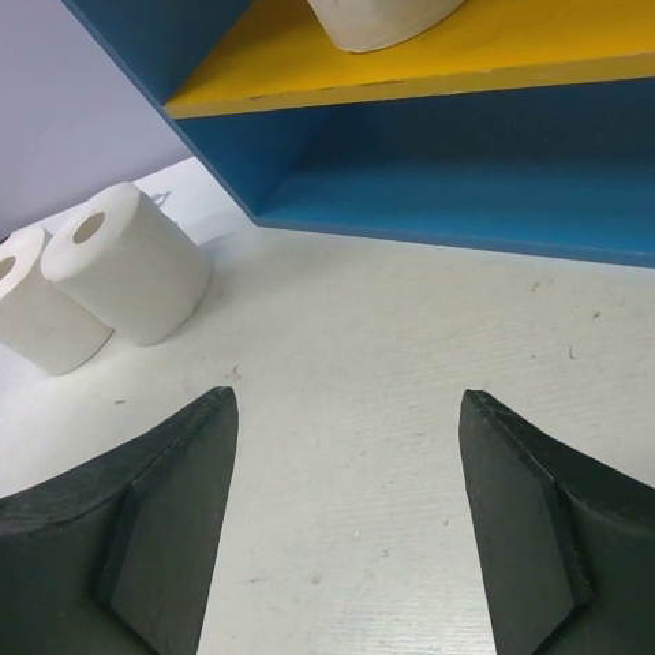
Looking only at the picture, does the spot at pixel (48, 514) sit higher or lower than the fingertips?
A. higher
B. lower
B. lower
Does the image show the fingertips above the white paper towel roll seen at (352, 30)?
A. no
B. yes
A. no
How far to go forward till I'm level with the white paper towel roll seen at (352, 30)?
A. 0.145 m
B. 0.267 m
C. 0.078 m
B. 0.267 m
